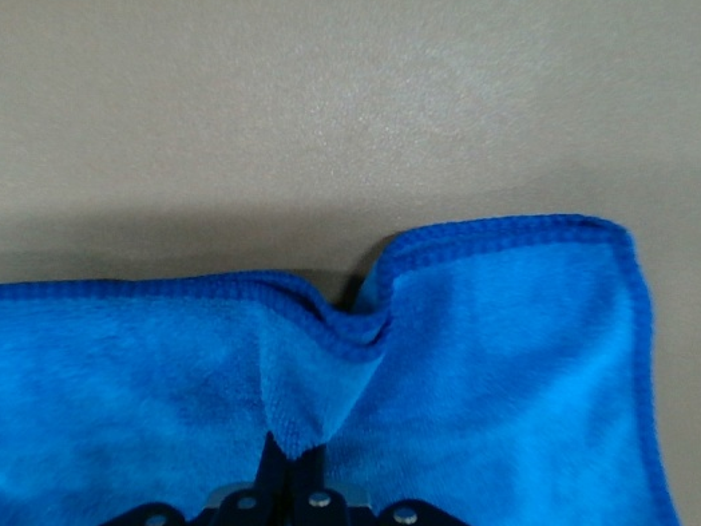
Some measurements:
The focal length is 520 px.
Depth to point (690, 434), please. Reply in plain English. Point (690, 434) sits about 7 in away.
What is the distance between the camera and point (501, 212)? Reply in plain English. I'd estimate 7 in.
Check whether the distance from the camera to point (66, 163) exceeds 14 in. nope
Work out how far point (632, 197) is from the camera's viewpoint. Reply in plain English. It's about 7 in away.
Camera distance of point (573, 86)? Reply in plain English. It's 6 in away.
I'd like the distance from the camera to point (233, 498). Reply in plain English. It's about 5 in away.
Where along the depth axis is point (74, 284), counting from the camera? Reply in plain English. I'd say 6 in.
